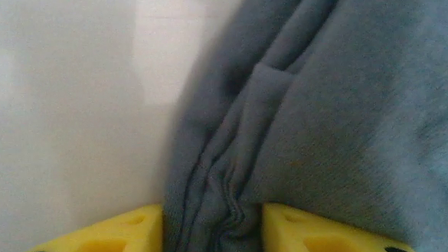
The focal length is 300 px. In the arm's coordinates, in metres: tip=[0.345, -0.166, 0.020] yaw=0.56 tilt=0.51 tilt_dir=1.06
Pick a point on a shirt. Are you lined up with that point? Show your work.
Shirt: at (340, 112)
Spot straight below the gripper: (214, 219)
Error right in the picture ≈ 0.019 m
Error up in the picture ≈ 0.038 m
Picture right, in the arm's axes = (cos(yaw), sin(yaw)) = (cos(0.56), sin(0.56)) = (0.847, 0.531)
Picture up, in the arm's axes = (-sin(yaw), cos(yaw)) = (-0.531, 0.847)
Move = error right · picture right + error up · picture up = 0.019 · (0.847, 0.531) + 0.038 · (-0.531, 0.847) = (-0.004, 0.042) m
Target = tip + move = (0.345, -0.166) + (-0.004, 0.042) = (0.341, -0.124) m
Distance to move = √((-0.004)² + 0.042²) = 0.042 m
Lined up (within 0.02 m)? 0.042 ≥ 0.02, so no
